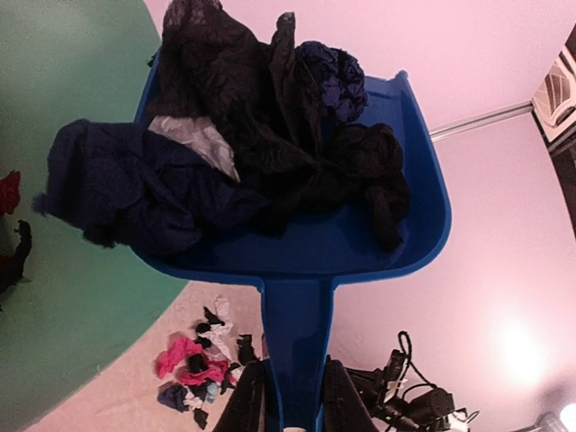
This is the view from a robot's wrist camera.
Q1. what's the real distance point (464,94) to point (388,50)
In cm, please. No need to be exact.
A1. 35 cm

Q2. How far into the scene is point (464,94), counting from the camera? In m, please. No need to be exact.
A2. 0.69 m

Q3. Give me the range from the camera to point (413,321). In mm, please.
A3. 866 mm

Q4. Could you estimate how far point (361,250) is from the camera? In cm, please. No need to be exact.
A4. 12 cm

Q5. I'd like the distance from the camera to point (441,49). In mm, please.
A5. 498 mm

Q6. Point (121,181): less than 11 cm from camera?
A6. Yep

